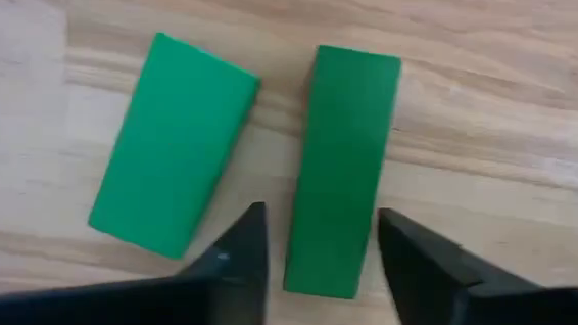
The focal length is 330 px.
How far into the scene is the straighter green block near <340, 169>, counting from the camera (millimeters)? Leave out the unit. 92
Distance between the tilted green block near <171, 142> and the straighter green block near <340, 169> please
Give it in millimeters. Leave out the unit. 47
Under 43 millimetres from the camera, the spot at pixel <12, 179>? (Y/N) N.
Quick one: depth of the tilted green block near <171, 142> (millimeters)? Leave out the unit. 93
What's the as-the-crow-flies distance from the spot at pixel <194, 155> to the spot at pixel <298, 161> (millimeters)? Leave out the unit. 31
